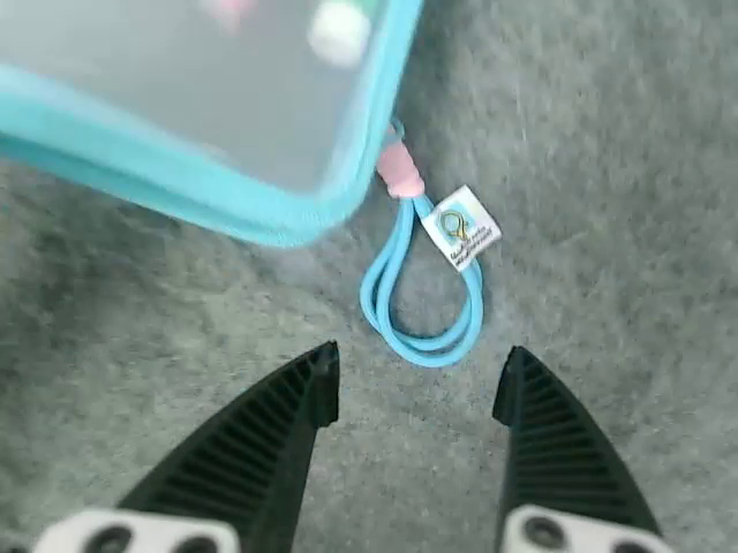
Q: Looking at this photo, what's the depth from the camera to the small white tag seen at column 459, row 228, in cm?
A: Looks like 23.9 cm.
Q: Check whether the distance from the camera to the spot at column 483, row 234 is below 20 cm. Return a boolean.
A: False
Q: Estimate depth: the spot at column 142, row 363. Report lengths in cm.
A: 24.5 cm from the camera.
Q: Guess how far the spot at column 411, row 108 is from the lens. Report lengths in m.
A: 0.229 m from the camera.
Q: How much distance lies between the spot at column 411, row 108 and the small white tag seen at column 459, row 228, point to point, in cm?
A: Straight line: 5.8 cm.
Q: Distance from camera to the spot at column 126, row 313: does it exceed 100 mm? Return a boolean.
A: True
